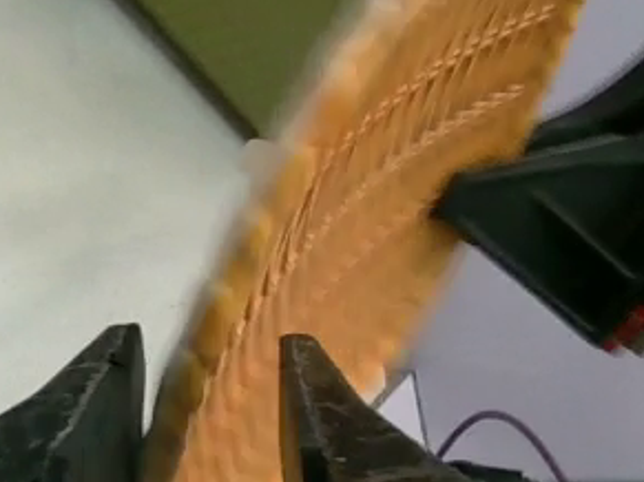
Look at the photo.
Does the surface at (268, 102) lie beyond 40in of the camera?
no
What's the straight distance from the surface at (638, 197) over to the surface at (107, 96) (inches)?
roughly 12in
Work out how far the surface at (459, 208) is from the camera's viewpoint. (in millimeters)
The camera is 257mm from the surface at (459, 208).
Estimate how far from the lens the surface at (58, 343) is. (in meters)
Approximately 0.40m.
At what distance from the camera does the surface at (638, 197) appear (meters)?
Maybe 0.28m.
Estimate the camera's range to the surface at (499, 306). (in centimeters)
It's about 86cm away.
